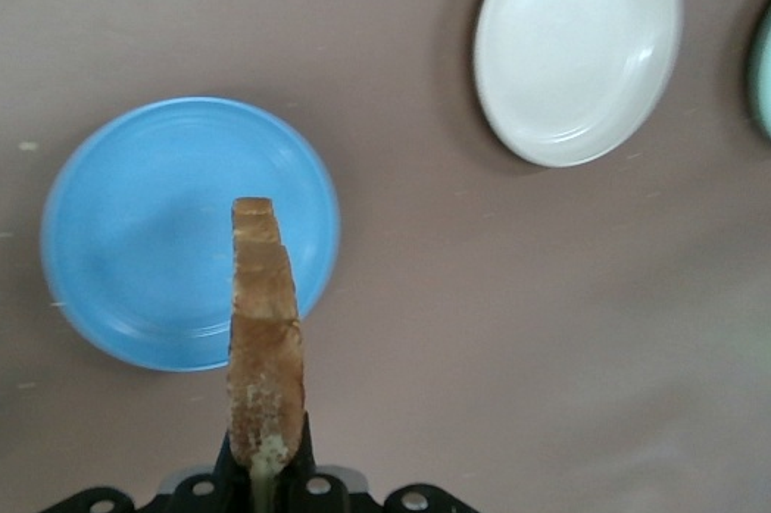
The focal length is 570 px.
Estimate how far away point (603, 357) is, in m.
0.603
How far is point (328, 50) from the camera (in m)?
0.409
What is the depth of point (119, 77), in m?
0.369
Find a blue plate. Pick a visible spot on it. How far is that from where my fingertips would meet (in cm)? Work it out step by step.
Where the fingertips would meet: pixel (270, 442), depth ≈ 16.4 cm
Blue plate: pixel (136, 235), depth ≈ 39.6 cm
Forward = object depth − fingertip depth = 39.6 − 16.4 = 23.2 cm
Right of the fingertips ≈ -10.8 cm
Down from the fingertips ≈ -5.6 cm
Straight-line distance = √(forward² + right² + down²) = √(23.2² + (-10.8)² + (-5.6)²) = 26.2 cm
